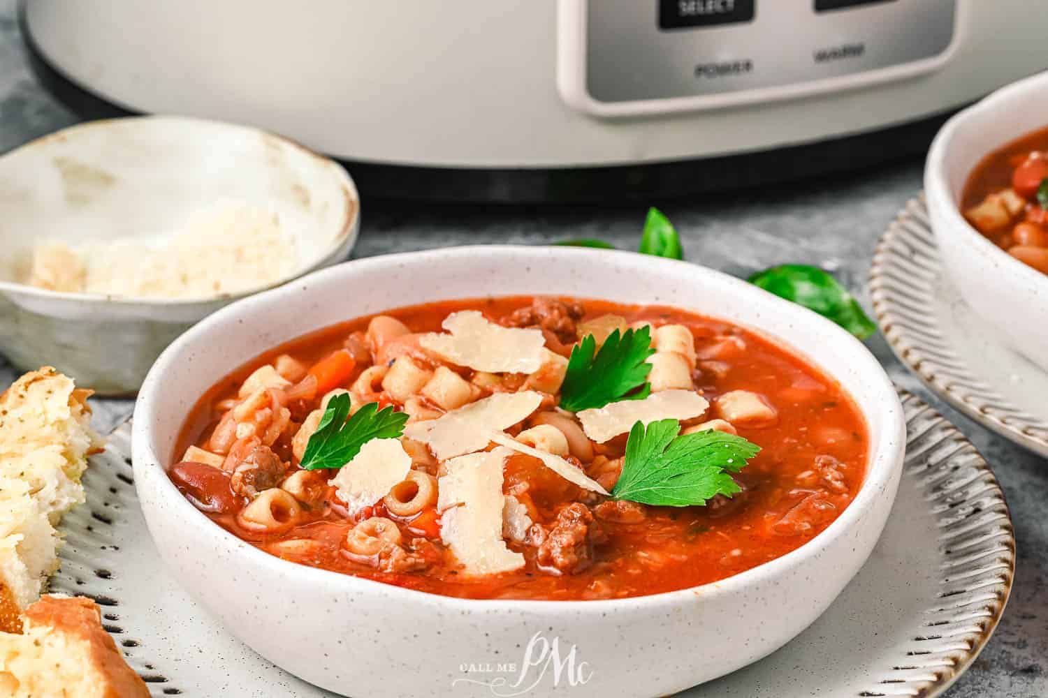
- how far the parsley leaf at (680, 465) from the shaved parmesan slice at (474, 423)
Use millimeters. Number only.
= 47
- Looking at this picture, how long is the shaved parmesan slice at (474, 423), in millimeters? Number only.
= 29
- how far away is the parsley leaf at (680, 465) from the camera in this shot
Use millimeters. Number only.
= 435
